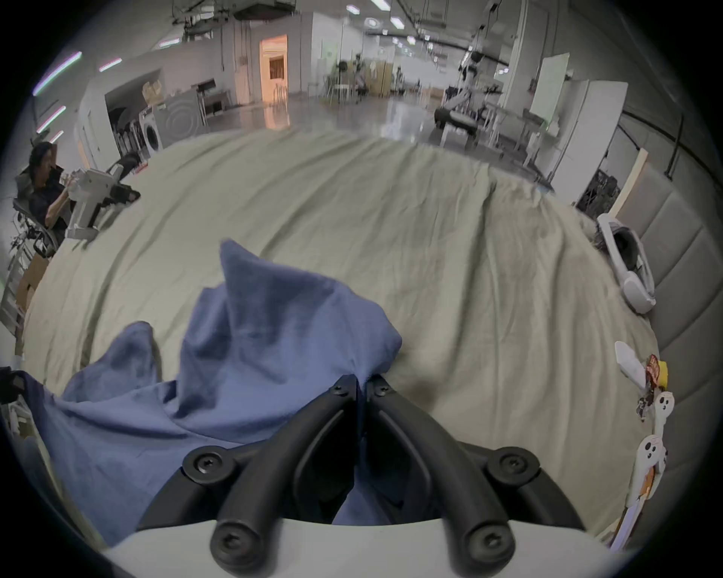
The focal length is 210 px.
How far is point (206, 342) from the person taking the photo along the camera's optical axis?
0.482 ft

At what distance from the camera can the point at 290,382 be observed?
143 mm

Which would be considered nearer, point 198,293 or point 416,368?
point 416,368

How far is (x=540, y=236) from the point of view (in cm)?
28.7

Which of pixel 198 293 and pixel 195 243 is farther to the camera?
pixel 195 243

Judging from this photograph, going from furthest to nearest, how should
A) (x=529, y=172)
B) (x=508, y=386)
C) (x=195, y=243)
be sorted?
(x=529, y=172) > (x=195, y=243) > (x=508, y=386)

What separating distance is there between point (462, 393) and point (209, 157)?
27.52 inches

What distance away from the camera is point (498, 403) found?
0.14 metres

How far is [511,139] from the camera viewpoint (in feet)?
9.62

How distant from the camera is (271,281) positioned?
0.16 meters

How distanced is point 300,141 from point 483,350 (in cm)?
57.3

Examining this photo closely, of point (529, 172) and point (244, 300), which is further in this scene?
point (529, 172)

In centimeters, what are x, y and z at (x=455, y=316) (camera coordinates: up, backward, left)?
(-2.5, -18.7, -8.8)

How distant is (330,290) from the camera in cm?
16.5

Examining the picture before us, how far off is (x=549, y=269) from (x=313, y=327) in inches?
13.04

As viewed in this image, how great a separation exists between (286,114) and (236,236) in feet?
14.79

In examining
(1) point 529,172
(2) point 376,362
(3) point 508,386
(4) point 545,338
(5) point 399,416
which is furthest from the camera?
(1) point 529,172

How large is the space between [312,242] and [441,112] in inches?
146.73

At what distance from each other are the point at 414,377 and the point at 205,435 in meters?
0.17

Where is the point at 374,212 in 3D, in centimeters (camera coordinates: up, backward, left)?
(10.0, -26.7, -1.6)

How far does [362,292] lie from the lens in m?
0.20

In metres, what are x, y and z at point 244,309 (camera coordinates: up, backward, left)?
(-0.016, -0.157, 0.095)

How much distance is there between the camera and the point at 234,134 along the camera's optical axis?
0.54 metres
